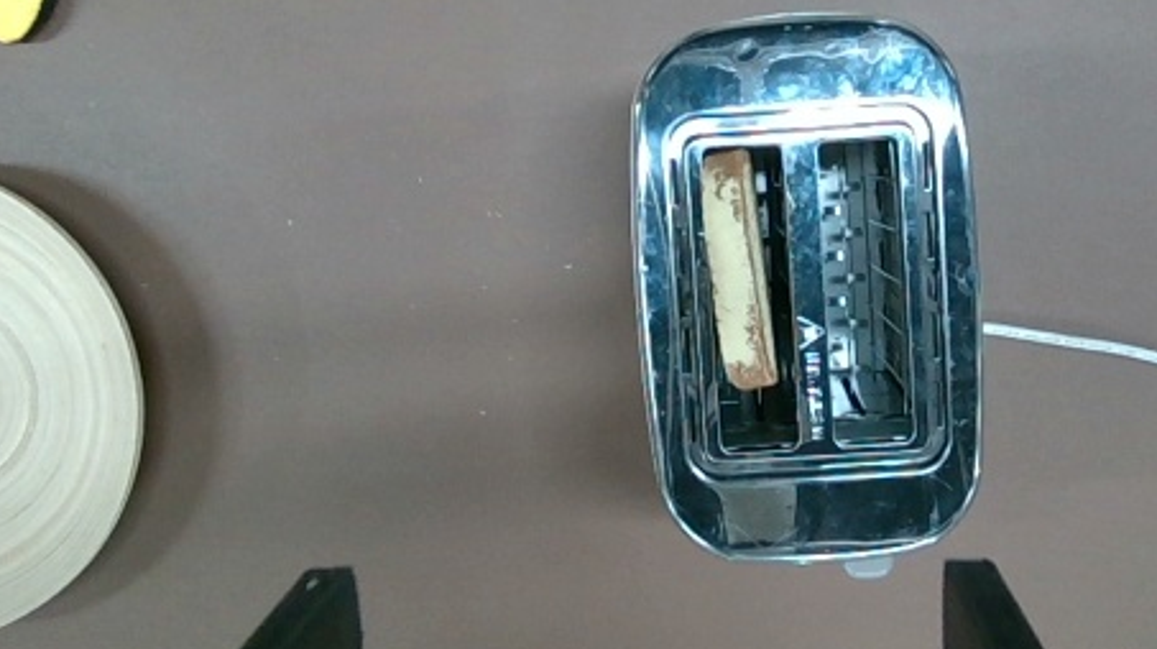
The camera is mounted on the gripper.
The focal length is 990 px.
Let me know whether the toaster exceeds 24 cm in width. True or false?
False.
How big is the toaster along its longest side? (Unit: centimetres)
25.0 cm.
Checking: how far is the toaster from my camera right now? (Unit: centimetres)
45.1 cm.
